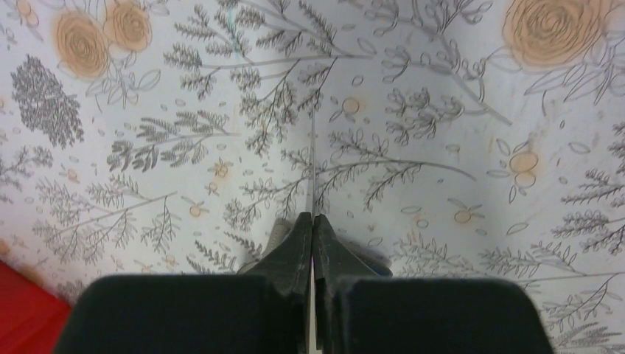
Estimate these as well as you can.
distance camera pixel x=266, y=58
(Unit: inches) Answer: 6.9 in
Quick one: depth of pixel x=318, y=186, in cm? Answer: 19.6 cm
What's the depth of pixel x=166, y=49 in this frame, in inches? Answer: 7.3 in
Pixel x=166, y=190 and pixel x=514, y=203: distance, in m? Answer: 0.221 m
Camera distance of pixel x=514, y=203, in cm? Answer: 17.1 cm
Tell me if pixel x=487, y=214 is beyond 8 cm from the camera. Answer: yes
